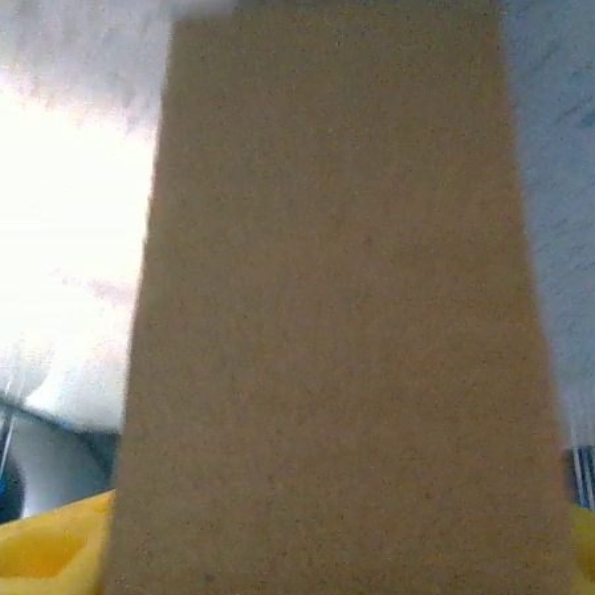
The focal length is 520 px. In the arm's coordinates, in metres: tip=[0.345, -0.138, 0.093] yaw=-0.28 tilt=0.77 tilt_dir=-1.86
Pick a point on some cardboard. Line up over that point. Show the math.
Cardboard: at (341, 451)
Spot straight below the gripper: (327, 120)
Gap right in the picture ≈ 0.002 m
Gap up in the picture ≈ 0.036 m (measured parallel to the ground, though from here the point appears below the landing spot)
Picture right, in the arm's axes = (cos(yaw), sin(yaw)) = (cos(-0.28), sin(-0.28)) = (0.961, -0.276)
Picture up, in the arm's axes = (-sin(yaw), cos(yaw)) = (0.276, 0.961)
Move = gap right × picture right + gap up × picture up = 0.002 × (0.961, -0.276) + 0.036 × (0.276, 0.961) = (0.012, 0.034) m
New position = tip + move = (0.345, -0.138) + (0.012, 0.034) = (0.357, -0.104) m
Length of the move = √(0.012² + 0.034²) = 0.036 m
Lined up before moving (within 0.02 m)? 0.036 ≥ 0.02, so no
